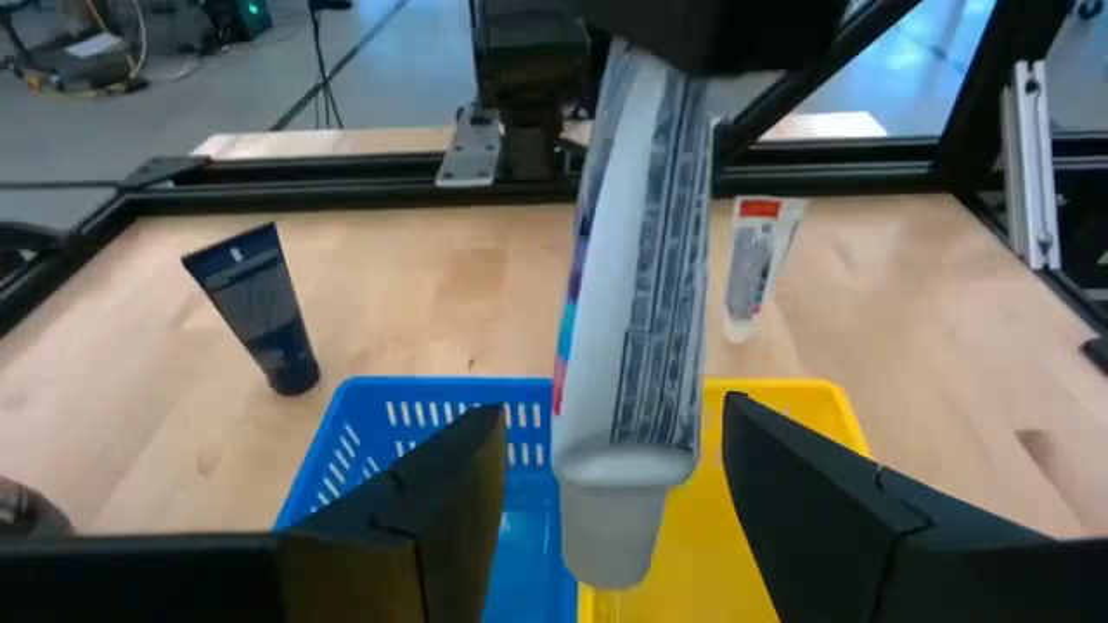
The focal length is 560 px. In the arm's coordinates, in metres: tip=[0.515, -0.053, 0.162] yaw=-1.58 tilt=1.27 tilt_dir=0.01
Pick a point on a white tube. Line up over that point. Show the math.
White tube: at (632, 329)
Where the gripper would land: below the image
Gap right in the image ≈ 0.001 m
Gap up in the image ≈ -0.024 m, after correcting for the viewing angle (in raw pixels, the point is above the landing spot)
Image right, in the arm's axes = (cos(yaw), sin(yaw)) = (cos(-1.58), sin(-1.58)) = (-0.009, -1.000)
Image up, in the arm's axes = (-sin(yaw), cos(yaw)) = (1.000, -0.009)
Move = gap right × image right + gap up × image up = 0.001 × (-0.009, -1.000) + (-0.024) × (1.000, -0.009) = (-0.024, -0.001) m
Goal = tip + move = (0.515, -0.053) + (-0.024, -0.001) = (0.491, -0.054) m
Length of the move = √((-0.024)² + (-0.001)²) = 0.024 m
Lined up already (within 0.02 m)? 0.024 ≥ 0.02, so no
